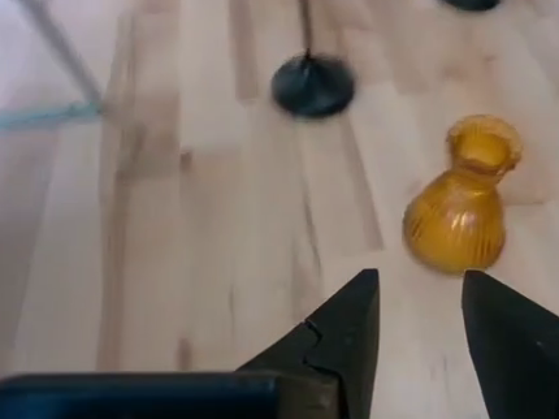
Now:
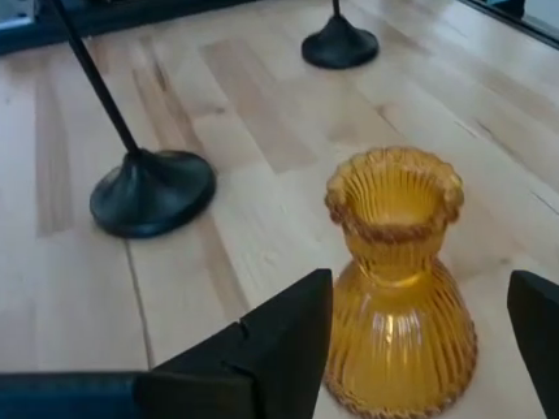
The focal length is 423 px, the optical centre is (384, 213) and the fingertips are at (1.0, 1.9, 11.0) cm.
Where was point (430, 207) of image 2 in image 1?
[501, 158]
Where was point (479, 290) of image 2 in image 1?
[515, 214]
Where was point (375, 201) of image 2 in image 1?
[471, 147]
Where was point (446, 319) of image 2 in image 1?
[490, 224]
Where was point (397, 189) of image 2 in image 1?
[485, 142]
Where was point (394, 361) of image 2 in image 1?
[452, 239]
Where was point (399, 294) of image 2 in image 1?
[467, 201]
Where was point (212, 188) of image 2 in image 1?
[351, 93]
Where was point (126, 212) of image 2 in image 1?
[295, 98]
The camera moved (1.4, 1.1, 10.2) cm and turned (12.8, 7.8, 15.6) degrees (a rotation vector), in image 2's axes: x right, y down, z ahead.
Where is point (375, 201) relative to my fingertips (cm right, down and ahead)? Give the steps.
Match in image 1: (471, 147)
Lens distortion: small
Corrected for the turn = (471, 147) rotated by (-12.8, -7.8, -15.6) degrees = (404, 229)
Parallax in x = 404 − 375 = 29 px
Pixels from centre = 404 − 384 = 20 px
Depth = (focal length × move right − pixels from centre × move ahead) ÷ parallax = (423 × 1.4 − 20 × 10.2) ÷ 29 = (592.2 − 204) ÷ 29 = 388.2 ÷ 29 = 13.4 cm
Right of the camera = (x − centre x) × depth ÷ focal length = (375 − 384) × 13.4 ÷ 423 = -0.3 cm
Down from the camera = (y − centre y) × depth ÷ focal length = (201 − 213) × 13.4 ÷ 423 = -0.4 cm
From the fingertips = (right, down, depth) − fingertips = (-0.3, -0.4, 13.4) − (1.0, 1.9, 11.0) = (-1.3, -2.3, 2.4) cm
Would the fingertips close on that exact spot? no
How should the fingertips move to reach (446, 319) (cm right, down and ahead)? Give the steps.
Match in image 1: (490, 224)
Lens distortion: small, but there's too little parallax to triangulate reliably
Estimated depth ≈ 15.2 cm
Right of the camera = (x − centre x) × depth ÷ focal length = (446 − 384) × 15.2 ÷ 423 = 2.2 cm
Down from the camera = (y − centre y) × depth ÷ focal length = (319 − 213) × 15.2 ÷ 423 = 3.8 cm
From the fingertips = (right, down, depth) − fingertips = (2.2, 3.8, 15.2) − (1.0, 1.9, 11.0) = (1.2, 1.9, 4.2) cm
Would the fingertips close on that exact spot? no
